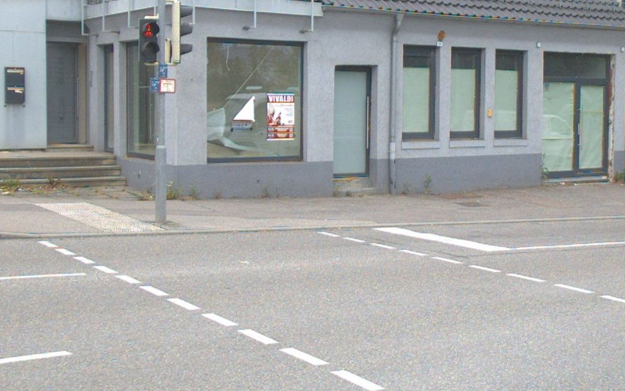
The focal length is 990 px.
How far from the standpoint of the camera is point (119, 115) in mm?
19912

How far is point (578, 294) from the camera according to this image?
9.97 m

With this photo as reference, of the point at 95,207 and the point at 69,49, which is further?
the point at 69,49

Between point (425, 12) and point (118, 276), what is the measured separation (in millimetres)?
11296

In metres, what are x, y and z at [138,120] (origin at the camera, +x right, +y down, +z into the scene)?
(-3.83, -1.58, 21.98)

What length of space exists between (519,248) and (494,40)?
880cm

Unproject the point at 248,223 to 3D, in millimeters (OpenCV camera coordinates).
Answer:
(-961, 392, 15097)

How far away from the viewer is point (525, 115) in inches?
868

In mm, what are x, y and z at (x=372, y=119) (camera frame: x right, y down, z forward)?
(1222, -1461, 19965)

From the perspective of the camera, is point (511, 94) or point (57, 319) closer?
point (57, 319)

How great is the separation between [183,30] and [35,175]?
4087 millimetres

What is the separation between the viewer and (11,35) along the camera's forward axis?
19.9 meters

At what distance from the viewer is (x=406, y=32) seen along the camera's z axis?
19.9 m

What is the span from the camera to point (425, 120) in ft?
68.0

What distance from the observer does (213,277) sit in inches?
408

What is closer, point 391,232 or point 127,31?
point 391,232

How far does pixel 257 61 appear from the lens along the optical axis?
2100 centimetres

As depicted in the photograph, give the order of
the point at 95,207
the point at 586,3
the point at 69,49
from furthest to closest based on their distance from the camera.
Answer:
the point at 586,3 → the point at 69,49 → the point at 95,207

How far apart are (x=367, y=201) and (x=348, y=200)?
0.39 m

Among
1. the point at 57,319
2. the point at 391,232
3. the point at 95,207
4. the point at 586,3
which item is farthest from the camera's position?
the point at 586,3

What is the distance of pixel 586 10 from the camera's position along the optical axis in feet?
75.3

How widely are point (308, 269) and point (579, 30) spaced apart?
44.6ft

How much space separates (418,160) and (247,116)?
405 centimetres
